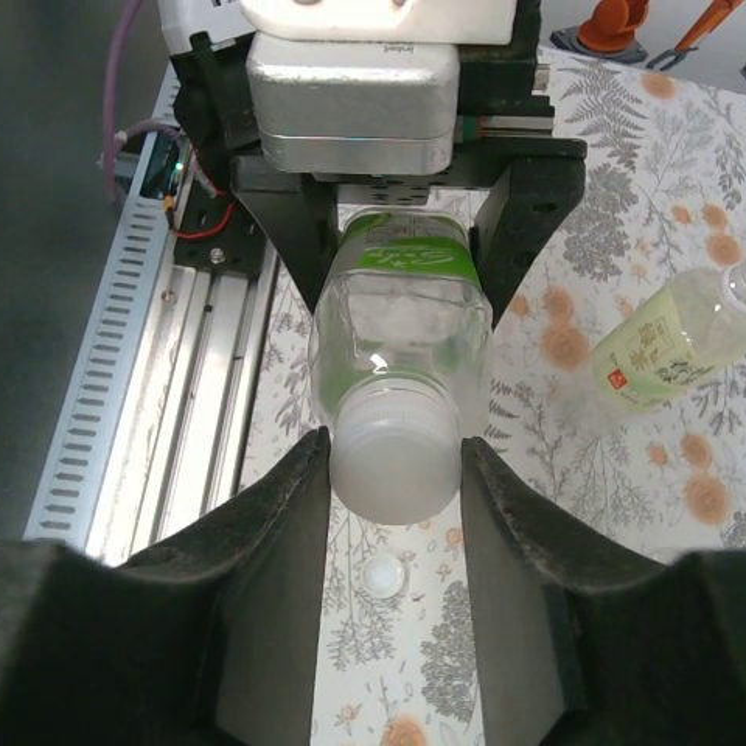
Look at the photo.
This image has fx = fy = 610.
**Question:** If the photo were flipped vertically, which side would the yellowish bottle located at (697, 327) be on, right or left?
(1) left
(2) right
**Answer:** 2

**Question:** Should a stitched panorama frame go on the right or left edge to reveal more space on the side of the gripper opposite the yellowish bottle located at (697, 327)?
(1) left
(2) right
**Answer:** 1

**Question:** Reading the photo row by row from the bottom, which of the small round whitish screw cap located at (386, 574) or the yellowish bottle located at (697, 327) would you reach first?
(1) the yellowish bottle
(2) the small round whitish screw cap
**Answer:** 2

